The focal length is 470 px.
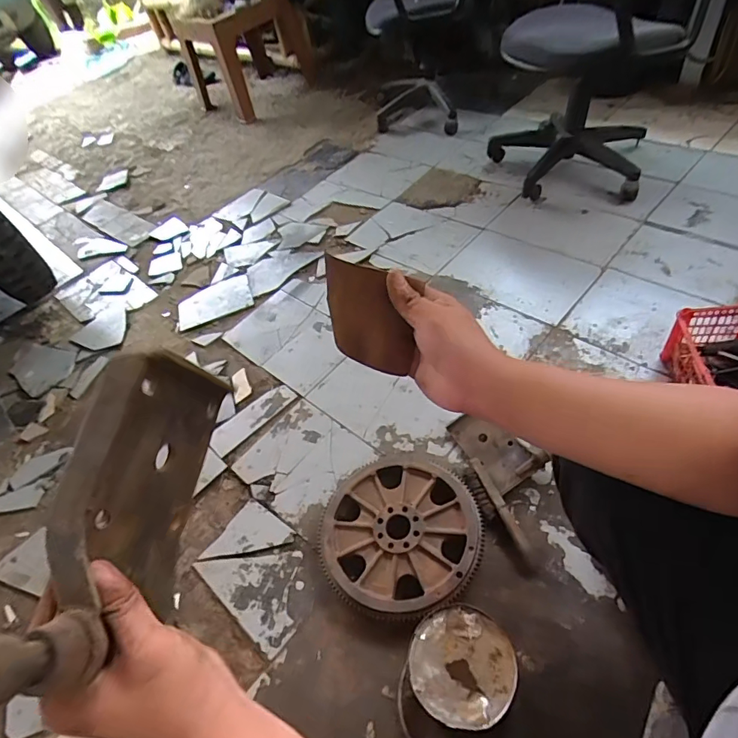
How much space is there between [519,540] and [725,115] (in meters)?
1.11

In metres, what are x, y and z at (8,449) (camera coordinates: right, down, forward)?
(-0.932, 0.208, 1.216)

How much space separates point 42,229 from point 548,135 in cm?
183.0

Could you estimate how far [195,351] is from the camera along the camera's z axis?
134.8cm

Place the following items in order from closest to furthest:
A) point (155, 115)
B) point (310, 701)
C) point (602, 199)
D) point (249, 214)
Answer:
point (310, 701) < point (602, 199) < point (249, 214) < point (155, 115)

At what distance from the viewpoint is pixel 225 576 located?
948 mm

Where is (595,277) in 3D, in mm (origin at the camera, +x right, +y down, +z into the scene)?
(541, -219, 1123)

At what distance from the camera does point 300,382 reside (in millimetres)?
1222

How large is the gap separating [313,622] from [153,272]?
124.4 cm

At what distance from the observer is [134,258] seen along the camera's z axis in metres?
1.65

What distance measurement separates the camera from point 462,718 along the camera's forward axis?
0.63 metres

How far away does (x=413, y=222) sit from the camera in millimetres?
1460

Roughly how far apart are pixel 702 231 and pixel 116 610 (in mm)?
1308

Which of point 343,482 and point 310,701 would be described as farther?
point 343,482

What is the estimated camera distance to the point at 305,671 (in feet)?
2.72

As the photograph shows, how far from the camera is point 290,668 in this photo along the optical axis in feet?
2.73

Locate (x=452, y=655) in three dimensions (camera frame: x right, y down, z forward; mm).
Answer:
(120, 412, 678)

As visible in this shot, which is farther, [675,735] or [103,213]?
[103,213]

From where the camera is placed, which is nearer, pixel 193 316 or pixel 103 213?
pixel 193 316

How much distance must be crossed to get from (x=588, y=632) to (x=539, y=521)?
0.618 ft

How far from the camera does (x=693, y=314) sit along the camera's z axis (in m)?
0.88

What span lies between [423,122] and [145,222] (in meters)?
1.09

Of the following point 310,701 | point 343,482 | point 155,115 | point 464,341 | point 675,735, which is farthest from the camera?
point 155,115
